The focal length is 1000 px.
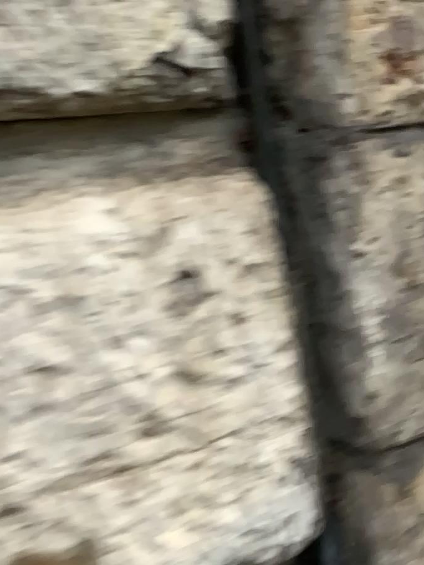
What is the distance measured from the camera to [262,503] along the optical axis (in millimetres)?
927

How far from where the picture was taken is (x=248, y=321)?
91 centimetres

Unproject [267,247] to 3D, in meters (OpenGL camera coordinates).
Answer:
(0.05, 0.03, -0.92)

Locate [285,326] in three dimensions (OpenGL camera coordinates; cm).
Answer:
(7, -4, -94)

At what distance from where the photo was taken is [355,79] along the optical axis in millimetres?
888

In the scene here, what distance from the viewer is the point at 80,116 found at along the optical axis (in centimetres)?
90

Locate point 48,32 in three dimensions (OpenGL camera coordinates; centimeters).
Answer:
(-13, 21, -82)

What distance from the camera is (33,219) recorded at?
2.68ft

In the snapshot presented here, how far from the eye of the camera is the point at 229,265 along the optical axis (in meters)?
0.90

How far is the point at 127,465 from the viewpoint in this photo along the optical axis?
86 cm

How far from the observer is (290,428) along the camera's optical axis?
0.94m

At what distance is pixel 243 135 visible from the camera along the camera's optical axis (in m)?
0.96
